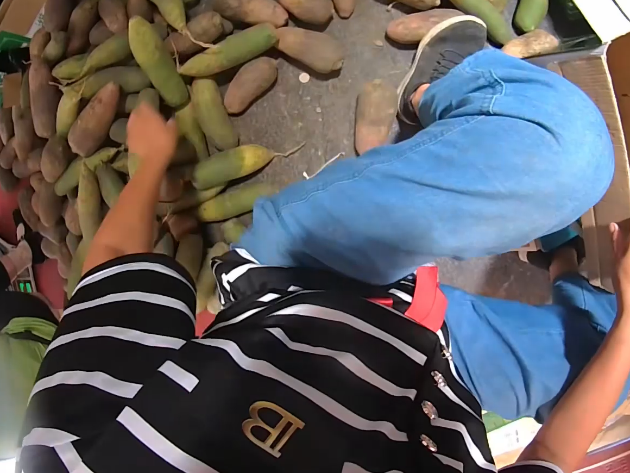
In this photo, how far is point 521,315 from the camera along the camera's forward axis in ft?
1.313

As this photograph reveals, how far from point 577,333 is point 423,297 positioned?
244 mm

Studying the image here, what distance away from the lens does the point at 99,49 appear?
0.465 m

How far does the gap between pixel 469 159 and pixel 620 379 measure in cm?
31.6

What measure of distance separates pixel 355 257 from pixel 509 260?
577mm

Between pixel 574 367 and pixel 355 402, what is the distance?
1.036 feet

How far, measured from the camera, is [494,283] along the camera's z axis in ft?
2.382

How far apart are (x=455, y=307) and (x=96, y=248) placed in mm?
455

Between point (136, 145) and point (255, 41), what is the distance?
26.9cm

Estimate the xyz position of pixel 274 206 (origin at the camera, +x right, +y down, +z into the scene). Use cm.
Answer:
(-4.6, -3.4, 37.5)

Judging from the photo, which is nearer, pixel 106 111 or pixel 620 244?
pixel 620 244

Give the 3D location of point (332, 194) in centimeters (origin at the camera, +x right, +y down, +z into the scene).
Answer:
(1.6, -4.0, 31.2)

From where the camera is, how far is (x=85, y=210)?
1.812 feet

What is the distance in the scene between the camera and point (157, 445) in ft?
0.390

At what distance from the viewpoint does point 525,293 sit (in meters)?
0.702

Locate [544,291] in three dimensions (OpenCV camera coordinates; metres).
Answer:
(0.564, 0.134, 0.677)

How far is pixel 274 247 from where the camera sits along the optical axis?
35.7cm

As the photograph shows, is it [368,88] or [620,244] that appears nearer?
[620,244]

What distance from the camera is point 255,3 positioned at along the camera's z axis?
19.98 inches

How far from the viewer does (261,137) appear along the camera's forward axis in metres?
0.672
